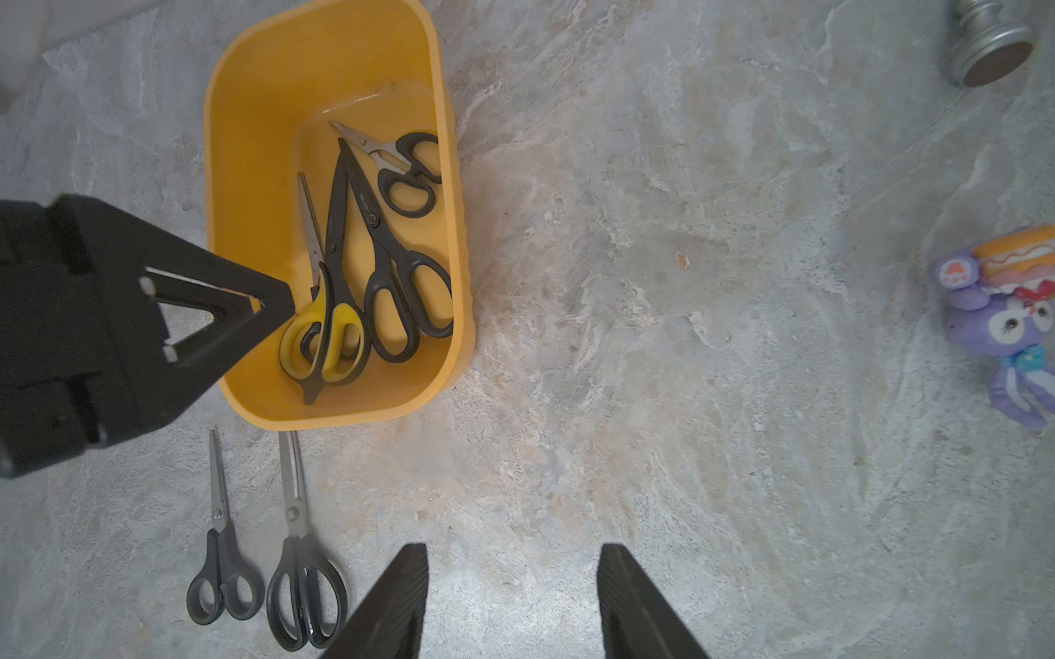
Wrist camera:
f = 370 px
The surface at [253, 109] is 0.04 meters above the table.
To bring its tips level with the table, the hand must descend 0.16 meters.
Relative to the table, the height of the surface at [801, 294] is 0.00 meters.
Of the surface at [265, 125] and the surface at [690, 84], the surface at [265, 125] is higher.
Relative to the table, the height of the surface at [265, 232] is 0.03 meters.
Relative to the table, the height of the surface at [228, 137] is 0.05 meters.
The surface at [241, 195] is 0.05 meters above the table.
